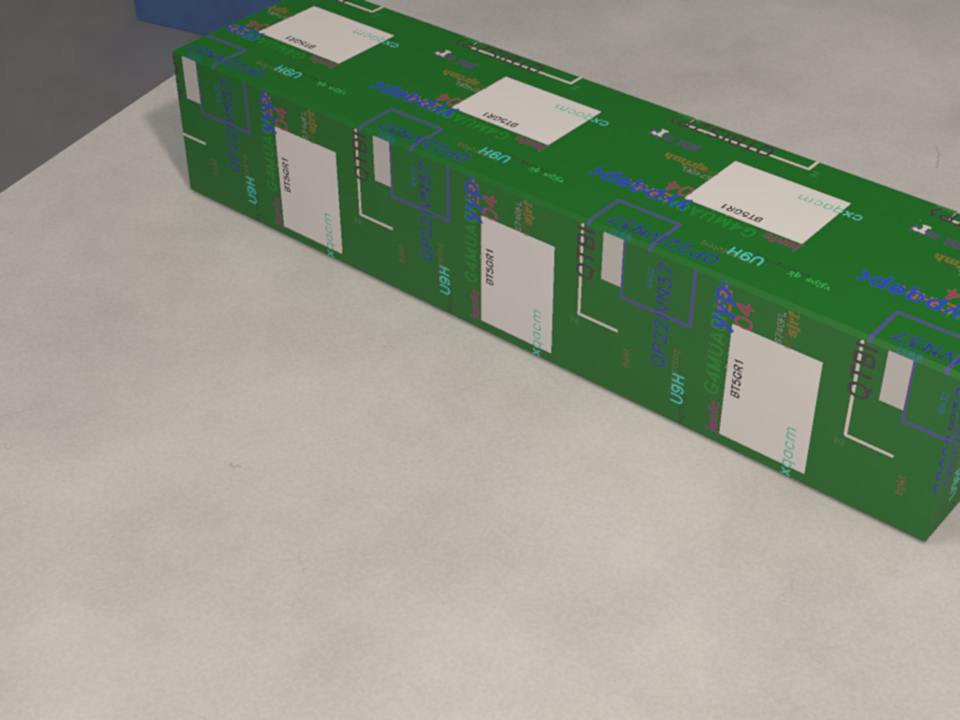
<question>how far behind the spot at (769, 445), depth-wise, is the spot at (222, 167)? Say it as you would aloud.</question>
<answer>Seven centimetres</answer>
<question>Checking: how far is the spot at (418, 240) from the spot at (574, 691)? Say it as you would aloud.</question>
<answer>Eleven centimetres</answer>
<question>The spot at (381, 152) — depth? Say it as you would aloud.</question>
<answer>Thirty centimetres</answer>
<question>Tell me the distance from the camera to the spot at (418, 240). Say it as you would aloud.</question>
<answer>Thirty-one centimetres</answer>
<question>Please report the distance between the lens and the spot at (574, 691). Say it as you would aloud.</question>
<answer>Twenty-three centimetres</answer>
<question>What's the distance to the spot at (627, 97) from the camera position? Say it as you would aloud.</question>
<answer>Thirty-one centimetres</answer>
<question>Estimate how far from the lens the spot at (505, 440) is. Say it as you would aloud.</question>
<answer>Twenty-eight centimetres</answer>
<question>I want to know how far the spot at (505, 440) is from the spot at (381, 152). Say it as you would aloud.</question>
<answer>Six centimetres</answer>
